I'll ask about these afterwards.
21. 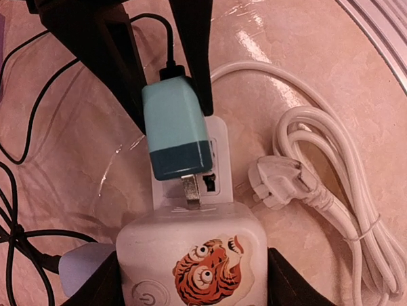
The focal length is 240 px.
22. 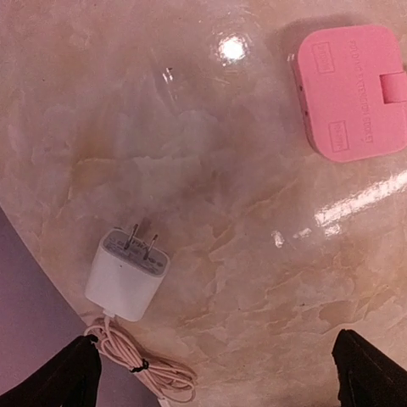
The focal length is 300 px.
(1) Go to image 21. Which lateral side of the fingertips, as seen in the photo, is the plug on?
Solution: Right.
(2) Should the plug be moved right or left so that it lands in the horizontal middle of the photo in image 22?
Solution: Right.
